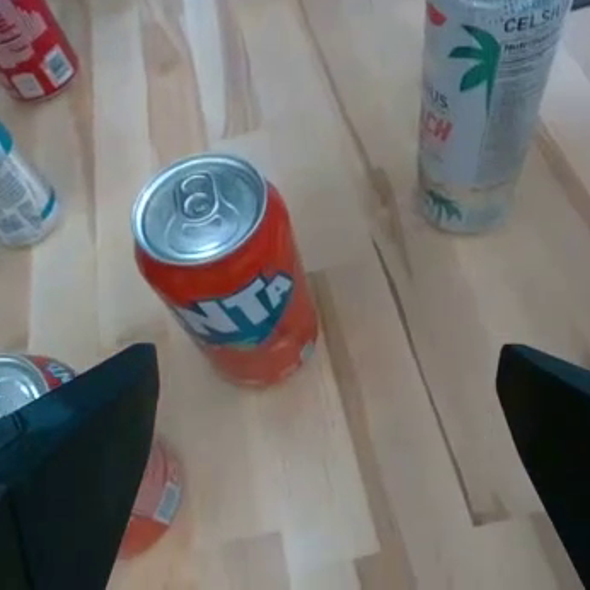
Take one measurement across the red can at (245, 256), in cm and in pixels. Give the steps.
Physical size: about 5.8 cm
Edge pixels: (174, 313), (288, 224)
Size in the image = sqrt((288 - 174)^2 + (313 - 224)^2) = 145 px
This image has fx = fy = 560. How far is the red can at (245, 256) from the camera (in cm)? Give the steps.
Distance from the camera = focal length * physical size / size in the image = 560 * 5.8 / 145 = 22.4 cm
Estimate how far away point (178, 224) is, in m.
0.213
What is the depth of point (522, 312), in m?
0.298
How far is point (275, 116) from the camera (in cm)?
40.5
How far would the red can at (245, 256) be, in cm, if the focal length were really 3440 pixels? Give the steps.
Distance from the camera = focal length * physical size / size in the image = 3440 * 5.8 / 145 = 137.6 cm
